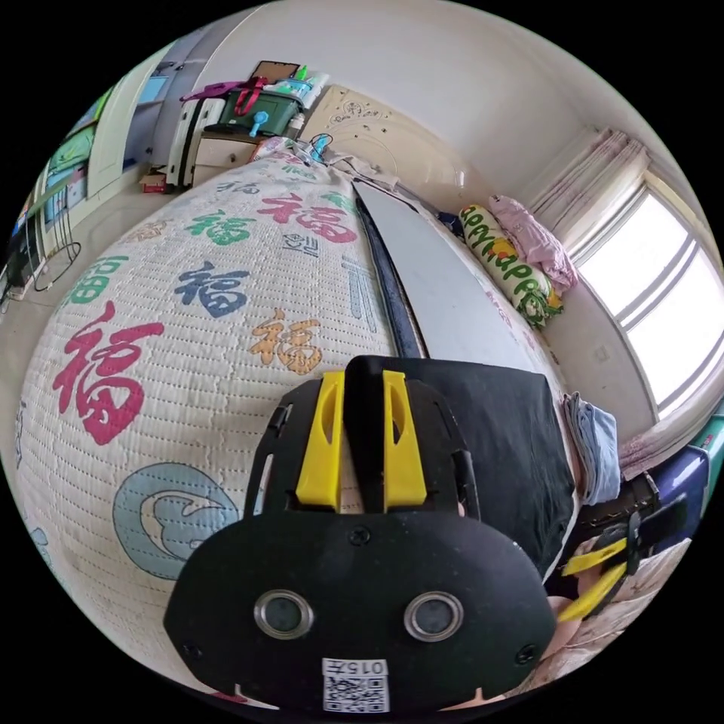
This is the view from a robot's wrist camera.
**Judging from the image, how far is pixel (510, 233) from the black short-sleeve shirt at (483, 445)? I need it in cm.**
Pixel (510, 233) and the black short-sleeve shirt at (483, 445) are 240.7 cm apart.

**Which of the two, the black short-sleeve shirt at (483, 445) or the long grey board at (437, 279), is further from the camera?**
Depth comparison of the black short-sleeve shirt at (483, 445) and the long grey board at (437, 279): the farther is the long grey board.

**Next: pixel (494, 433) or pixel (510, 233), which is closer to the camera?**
Checking pixel (494, 433) against pixel (510, 233), the one with less depth is pixel (494, 433).

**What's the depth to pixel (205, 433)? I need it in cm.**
From the lens, pixel (205, 433) is about 18.8 cm away.

